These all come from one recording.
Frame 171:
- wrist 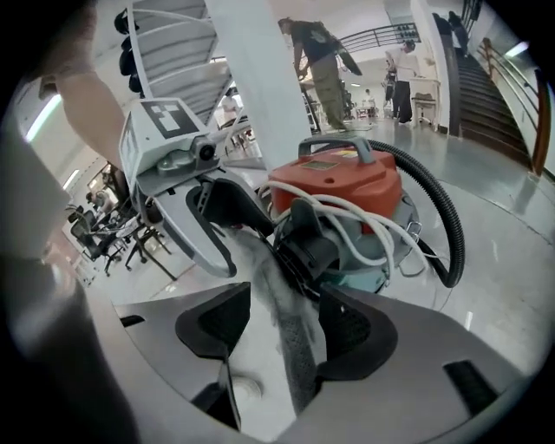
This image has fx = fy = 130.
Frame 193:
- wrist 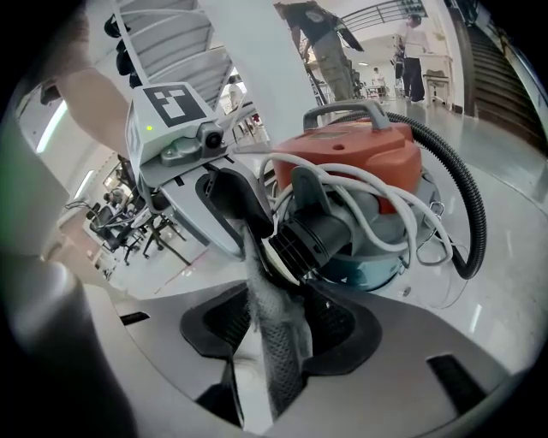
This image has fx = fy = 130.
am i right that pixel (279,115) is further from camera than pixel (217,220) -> yes
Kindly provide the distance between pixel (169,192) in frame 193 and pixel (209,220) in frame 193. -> 4.5 cm
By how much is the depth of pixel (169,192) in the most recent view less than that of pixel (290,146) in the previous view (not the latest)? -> 54.6 cm
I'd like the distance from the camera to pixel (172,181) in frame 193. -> 9.8 cm
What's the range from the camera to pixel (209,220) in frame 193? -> 10.5 cm
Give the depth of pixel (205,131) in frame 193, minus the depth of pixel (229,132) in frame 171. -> -52.2 cm
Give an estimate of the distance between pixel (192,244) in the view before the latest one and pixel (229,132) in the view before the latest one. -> 78.6 cm
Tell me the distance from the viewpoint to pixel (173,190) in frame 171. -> 10.2 cm
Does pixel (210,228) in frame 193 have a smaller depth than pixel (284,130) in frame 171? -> yes
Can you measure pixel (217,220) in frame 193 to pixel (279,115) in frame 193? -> 64.9 cm
